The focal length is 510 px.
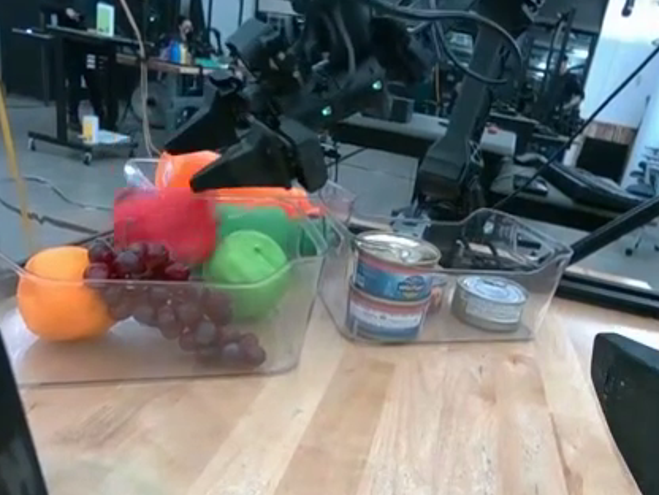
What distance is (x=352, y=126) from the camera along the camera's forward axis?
1166mm

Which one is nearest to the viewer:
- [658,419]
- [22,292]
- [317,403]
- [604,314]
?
[658,419]

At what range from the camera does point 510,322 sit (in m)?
0.526

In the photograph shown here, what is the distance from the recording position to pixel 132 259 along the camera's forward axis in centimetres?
40.9

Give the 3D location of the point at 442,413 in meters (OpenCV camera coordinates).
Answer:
(0.091, 0.133, 0.402)

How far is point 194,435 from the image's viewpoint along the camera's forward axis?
68mm

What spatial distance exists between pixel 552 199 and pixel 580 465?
0.785 meters

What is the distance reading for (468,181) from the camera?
691mm

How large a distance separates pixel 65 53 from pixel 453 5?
4.206 m

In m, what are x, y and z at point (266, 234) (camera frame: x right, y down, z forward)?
(-0.065, -0.014, 0.566)

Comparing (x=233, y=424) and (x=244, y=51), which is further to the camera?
(x=244, y=51)

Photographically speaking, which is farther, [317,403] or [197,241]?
[197,241]

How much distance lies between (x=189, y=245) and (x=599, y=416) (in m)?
0.381

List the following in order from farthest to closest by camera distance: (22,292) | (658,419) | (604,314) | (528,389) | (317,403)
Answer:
(604,314) → (528,389) → (317,403) → (22,292) → (658,419)

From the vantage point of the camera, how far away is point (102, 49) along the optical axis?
13.509 feet

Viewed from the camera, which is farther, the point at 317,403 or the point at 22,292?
the point at 317,403

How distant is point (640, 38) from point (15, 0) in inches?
190.82

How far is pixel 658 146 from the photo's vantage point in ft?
11.837

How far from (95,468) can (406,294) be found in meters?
0.429

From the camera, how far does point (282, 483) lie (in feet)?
1.040

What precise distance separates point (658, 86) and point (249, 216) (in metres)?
4.097

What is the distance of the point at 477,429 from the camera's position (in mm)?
386

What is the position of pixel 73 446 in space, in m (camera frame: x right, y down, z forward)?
(-0.152, 0.119, 0.324)
